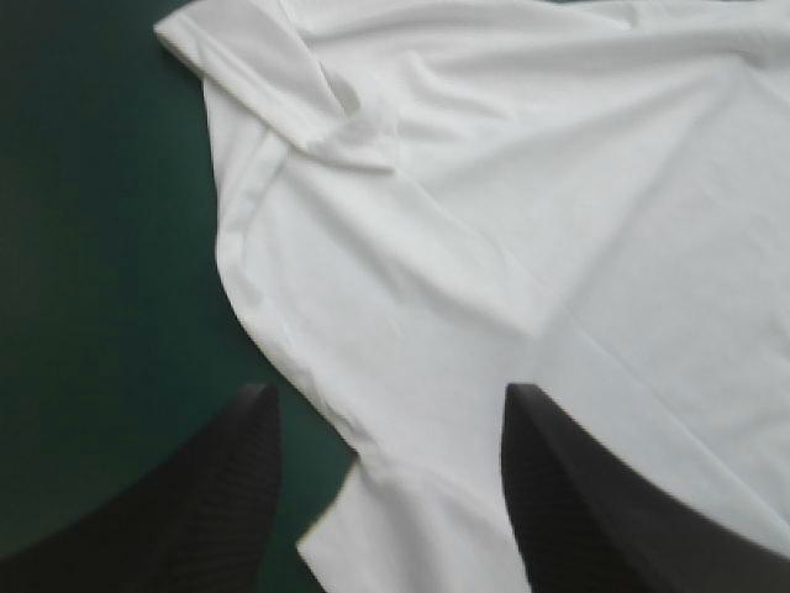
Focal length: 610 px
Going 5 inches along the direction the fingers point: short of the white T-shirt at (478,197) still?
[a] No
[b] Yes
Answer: [b]
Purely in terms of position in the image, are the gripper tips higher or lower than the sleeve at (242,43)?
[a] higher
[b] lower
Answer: [b]
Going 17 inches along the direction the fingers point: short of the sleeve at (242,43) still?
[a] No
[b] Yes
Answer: [a]
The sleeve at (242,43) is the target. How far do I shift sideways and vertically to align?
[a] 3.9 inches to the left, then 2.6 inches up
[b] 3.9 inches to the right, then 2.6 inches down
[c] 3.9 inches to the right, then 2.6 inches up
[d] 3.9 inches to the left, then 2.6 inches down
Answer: [a]
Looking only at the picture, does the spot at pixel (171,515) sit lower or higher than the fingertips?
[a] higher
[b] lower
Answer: [b]
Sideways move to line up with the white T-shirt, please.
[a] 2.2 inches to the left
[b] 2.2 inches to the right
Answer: [b]
